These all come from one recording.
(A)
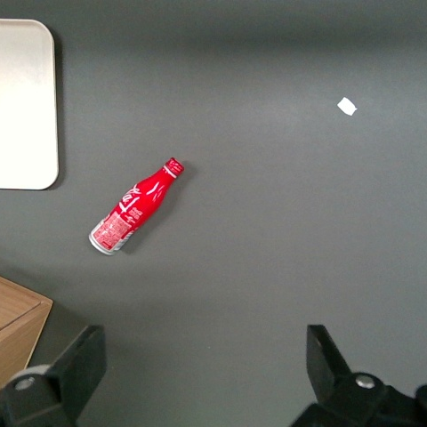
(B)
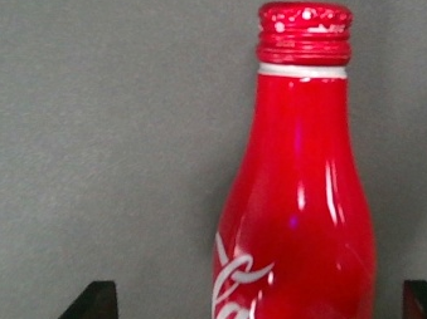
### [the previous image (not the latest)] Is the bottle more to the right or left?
Left.

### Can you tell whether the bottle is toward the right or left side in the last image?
Right.

